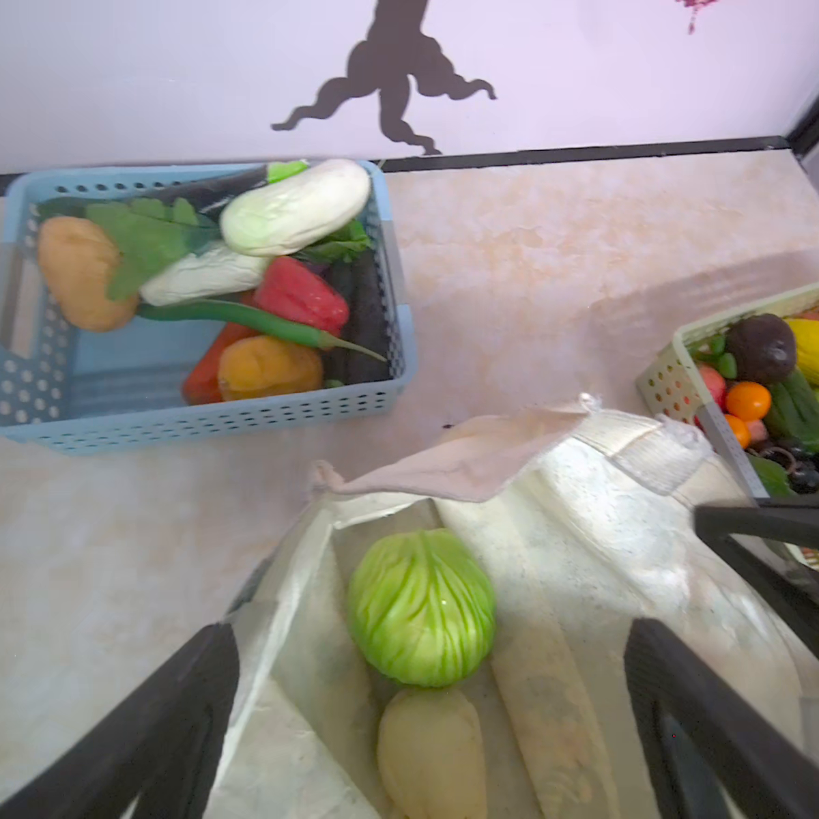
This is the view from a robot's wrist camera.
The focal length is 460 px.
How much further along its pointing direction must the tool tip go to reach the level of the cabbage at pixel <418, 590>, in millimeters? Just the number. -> 143
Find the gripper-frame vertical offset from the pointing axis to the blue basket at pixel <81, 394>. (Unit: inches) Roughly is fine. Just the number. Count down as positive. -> 3
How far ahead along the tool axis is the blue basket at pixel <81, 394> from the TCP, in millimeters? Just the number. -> 284
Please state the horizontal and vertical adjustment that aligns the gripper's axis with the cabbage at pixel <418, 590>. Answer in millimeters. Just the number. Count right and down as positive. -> [-4, 145]
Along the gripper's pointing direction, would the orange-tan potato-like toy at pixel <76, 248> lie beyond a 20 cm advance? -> yep
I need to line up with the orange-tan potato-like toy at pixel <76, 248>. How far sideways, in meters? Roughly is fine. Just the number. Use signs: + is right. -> -0.27
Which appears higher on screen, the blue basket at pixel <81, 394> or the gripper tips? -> the blue basket at pixel <81, 394>
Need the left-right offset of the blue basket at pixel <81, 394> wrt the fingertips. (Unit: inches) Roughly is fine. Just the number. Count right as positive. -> -11
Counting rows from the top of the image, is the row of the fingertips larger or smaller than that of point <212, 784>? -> smaller
